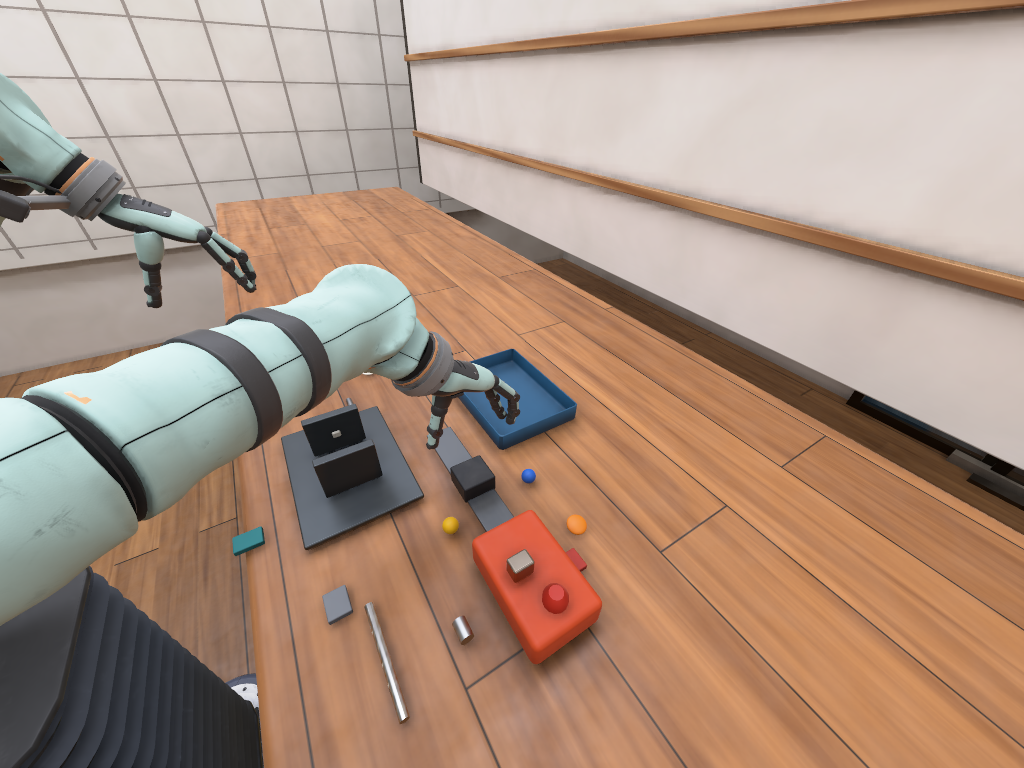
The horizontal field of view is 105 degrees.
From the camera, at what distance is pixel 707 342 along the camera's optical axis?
280.6cm

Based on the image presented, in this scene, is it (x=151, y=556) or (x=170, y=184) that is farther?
(x=170, y=184)

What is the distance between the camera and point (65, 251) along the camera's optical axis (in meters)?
2.177

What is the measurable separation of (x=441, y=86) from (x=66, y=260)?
229.2cm

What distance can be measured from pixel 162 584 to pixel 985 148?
232.8 centimetres

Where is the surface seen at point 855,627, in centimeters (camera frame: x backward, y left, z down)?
(-44.5, -38.7, 27.4)

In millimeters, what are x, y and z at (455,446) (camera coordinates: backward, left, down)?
(-643, 92, 102)

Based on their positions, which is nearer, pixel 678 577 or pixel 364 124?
pixel 678 577

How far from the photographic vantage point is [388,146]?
2.728 meters

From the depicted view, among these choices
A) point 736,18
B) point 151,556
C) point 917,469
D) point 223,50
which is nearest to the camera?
point 736,18

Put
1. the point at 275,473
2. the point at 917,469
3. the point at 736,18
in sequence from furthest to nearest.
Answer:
1. the point at 917,469
2. the point at 736,18
3. the point at 275,473

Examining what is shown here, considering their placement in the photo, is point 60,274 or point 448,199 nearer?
point 60,274

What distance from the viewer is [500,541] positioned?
0.467 metres

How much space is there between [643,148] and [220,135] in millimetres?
2497

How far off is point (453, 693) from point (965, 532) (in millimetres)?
706

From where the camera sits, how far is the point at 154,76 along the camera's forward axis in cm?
201.9

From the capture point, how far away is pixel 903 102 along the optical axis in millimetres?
610

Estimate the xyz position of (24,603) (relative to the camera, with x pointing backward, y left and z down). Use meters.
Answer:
(-0.142, 0.175, 0.079)

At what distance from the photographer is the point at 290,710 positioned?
0.378 m

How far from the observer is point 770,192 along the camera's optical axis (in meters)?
0.801

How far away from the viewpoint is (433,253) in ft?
4.608

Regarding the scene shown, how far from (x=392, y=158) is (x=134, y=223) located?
2789 millimetres

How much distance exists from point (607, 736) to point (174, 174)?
123.58 inches
